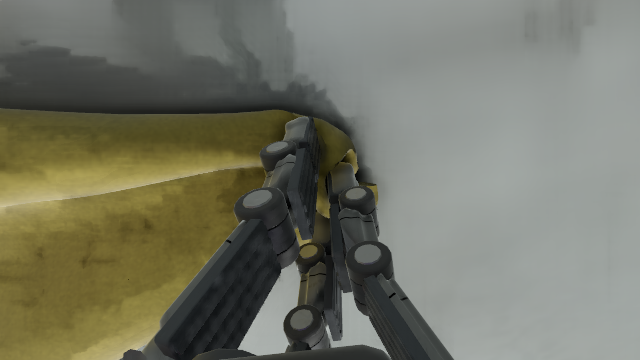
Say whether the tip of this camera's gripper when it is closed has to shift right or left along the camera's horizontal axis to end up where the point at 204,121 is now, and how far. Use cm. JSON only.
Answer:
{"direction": "left", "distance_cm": 5.7}

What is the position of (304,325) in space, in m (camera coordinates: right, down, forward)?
(-0.006, 0.052, 0.115)

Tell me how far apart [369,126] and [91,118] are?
0.13 meters

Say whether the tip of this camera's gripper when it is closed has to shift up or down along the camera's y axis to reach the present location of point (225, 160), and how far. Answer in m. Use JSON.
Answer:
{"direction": "up", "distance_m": 0.019}

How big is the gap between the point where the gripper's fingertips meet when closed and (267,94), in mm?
60

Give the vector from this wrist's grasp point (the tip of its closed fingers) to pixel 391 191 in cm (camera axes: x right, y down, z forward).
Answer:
(3.8, -0.3, 3.7)

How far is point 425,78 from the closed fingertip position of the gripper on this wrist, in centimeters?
7.8

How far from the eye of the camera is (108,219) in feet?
0.57

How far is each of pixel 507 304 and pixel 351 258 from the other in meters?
0.21

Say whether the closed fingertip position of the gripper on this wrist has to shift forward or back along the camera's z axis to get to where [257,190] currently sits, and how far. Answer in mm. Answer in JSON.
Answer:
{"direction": "back", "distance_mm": 57}

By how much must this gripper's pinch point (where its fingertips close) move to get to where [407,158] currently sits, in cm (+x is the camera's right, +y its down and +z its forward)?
(4.5, -2.2, 2.8)

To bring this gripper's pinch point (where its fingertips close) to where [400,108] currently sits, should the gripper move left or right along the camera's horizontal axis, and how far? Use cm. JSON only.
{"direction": "right", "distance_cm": 3.7}

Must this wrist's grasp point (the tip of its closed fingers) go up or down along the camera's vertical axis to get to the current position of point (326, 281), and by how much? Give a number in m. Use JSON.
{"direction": "down", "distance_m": 0.032}

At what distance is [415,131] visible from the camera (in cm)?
17.4

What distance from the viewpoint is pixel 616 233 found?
0.22 meters

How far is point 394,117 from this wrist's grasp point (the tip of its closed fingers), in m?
0.06

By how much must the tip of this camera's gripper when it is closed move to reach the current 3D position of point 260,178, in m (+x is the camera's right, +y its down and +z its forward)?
(-0.035, -0.010, 0.012)

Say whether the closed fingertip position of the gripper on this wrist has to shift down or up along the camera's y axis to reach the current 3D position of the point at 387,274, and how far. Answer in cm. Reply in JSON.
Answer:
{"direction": "down", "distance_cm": 1.9}

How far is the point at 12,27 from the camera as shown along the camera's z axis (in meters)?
0.14

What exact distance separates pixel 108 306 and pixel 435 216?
0.19 metres
